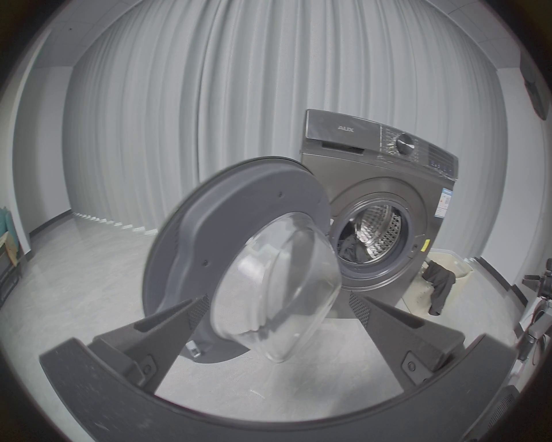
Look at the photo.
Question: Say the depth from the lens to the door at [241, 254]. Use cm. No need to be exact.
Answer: The door at [241, 254] sits about 19 cm away.

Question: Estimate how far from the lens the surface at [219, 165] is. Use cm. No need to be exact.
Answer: Maybe 92 cm.

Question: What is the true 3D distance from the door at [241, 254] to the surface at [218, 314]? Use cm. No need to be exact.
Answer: Somewhere around 10 cm.

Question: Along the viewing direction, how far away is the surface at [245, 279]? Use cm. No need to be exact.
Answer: Maybe 18 cm.

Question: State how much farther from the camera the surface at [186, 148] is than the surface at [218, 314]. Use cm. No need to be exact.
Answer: I'd say 68 cm.

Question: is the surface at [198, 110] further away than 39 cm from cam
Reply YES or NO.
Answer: YES

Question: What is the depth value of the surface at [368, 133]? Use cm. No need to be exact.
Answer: Around 33 cm.

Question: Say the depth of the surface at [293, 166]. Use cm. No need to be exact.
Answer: Its depth is about 21 cm.

